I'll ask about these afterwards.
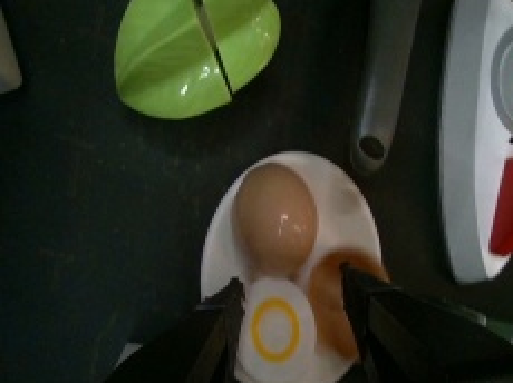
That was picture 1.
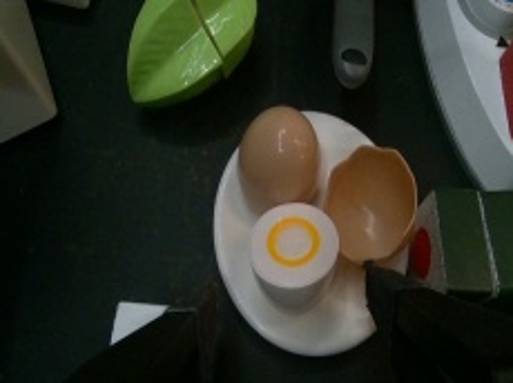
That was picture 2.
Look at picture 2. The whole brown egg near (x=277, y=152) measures 3.7 centimetres across.
